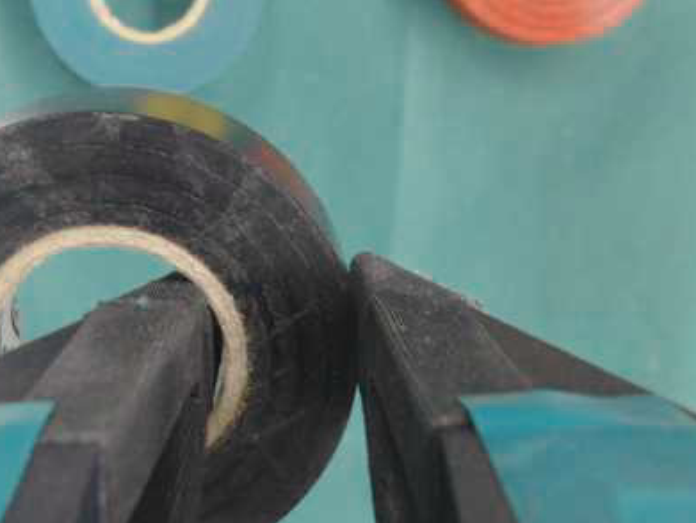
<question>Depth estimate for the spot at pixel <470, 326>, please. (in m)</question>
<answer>0.126 meters</answer>
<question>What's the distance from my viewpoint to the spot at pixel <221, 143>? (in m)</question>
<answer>0.140 meters</answer>
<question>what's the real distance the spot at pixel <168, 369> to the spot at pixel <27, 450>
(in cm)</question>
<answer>3.0 centimeters</answer>
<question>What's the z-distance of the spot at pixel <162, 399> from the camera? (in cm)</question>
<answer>11.1 centimeters</answer>
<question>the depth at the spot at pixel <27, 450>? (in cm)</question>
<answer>8.6 centimeters</answer>
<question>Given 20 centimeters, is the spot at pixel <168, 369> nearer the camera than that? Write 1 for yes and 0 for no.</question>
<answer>1</answer>
